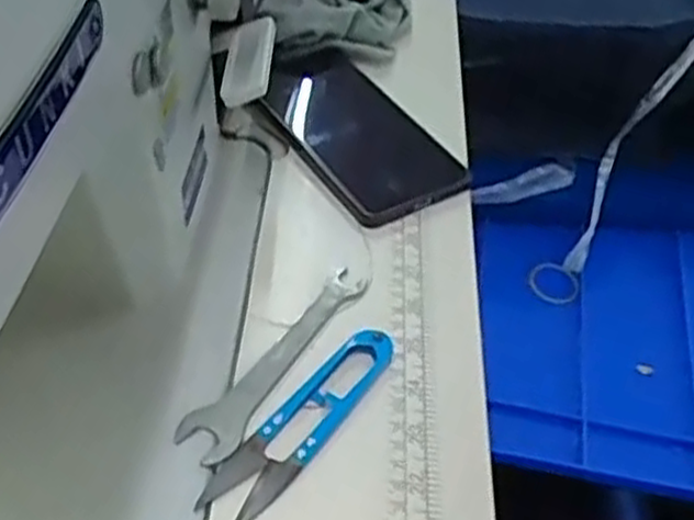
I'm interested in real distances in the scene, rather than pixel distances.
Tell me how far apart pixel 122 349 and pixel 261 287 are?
0.08 m

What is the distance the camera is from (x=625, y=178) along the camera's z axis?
86.2cm

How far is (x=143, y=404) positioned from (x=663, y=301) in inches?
25.94

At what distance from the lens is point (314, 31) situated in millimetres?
585

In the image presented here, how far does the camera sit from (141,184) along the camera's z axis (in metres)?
0.38

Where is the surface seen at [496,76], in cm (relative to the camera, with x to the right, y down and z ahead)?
(15.3, -18.7, 85.6)

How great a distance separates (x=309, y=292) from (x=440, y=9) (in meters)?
0.30

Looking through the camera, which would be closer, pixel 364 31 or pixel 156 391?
pixel 156 391

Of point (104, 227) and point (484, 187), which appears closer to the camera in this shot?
point (104, 227)

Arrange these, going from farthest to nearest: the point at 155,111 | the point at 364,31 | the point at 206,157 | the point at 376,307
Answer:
the point at 364,31 → the point at 206,157 → the point at 376,307 → the point at 155,111

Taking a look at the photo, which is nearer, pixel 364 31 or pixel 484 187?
pixel 364 31

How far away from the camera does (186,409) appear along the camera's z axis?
0.39 meters

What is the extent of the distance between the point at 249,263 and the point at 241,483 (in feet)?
0.44

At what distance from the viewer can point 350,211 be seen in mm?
488

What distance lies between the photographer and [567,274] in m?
0.84

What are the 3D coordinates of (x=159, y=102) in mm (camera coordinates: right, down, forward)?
(-85, -71, 381)

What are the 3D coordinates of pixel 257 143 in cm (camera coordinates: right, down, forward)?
(-5.7, -7.5, 53.6)

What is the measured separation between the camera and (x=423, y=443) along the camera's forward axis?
381 millimetres

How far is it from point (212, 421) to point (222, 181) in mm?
171

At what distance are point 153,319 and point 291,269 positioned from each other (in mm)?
80

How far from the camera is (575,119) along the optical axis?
902mm

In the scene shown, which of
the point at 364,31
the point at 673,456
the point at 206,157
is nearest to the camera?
the point at 206,157

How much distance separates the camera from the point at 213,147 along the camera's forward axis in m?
0.52
